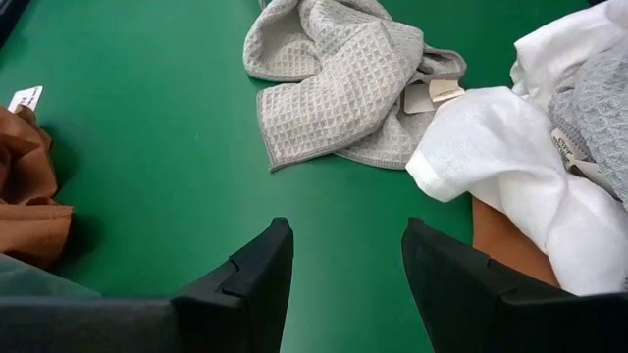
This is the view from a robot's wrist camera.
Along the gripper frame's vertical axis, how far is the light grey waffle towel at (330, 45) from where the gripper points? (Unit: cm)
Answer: up by 7 centimeters
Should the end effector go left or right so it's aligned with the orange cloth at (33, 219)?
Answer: left
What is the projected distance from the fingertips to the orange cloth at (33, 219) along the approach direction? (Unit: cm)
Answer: ~12 centimeters
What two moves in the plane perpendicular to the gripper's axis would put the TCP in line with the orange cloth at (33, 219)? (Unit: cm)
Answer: left by 23 centimeters, down by 6 centimeters
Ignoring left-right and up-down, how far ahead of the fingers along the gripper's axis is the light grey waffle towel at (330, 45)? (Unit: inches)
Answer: ~9 inches
